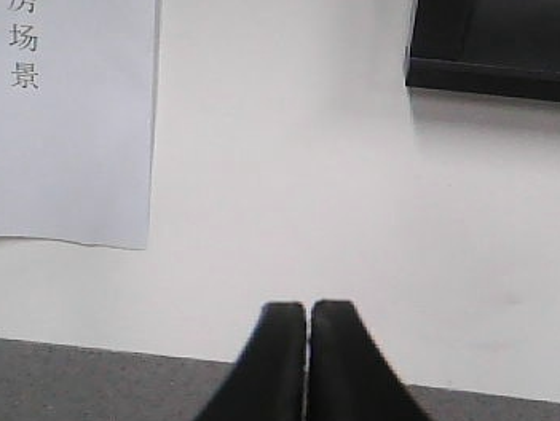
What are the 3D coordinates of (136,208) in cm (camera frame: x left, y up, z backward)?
(12.7, 0.1, -72.4)

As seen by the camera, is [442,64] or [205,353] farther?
[205,353]

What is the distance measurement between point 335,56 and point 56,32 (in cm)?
22.9

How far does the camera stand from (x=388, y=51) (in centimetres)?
64.1

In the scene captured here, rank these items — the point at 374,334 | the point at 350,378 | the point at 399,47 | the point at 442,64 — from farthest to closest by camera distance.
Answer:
the point at 374,334 > the point at 399,47 > the point at 442,64 > the point at 350,378

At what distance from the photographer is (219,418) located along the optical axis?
8.5 centimetres

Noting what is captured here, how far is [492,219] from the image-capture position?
683 millimetres

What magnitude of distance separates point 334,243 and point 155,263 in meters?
0.167

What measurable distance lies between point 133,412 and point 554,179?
0.409 metres

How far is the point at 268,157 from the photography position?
691 mm

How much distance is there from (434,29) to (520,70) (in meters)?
0.069

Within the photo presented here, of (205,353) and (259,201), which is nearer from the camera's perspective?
(259,201)

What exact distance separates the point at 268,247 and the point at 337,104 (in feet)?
0.490

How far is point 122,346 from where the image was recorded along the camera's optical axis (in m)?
0.781

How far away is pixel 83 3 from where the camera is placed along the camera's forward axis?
0.646m

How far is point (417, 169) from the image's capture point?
677mm

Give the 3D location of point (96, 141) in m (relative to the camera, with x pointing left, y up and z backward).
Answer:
(0.157, 0.060, -0.697)

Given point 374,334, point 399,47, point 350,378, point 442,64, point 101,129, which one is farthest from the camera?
point 374,334

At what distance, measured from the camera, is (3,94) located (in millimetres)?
680

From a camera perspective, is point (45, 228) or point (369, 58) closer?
point (369, 58)

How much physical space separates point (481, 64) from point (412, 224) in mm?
175

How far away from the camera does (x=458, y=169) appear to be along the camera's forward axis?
671mm

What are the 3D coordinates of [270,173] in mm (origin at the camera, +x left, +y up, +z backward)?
(7, 32, -697)
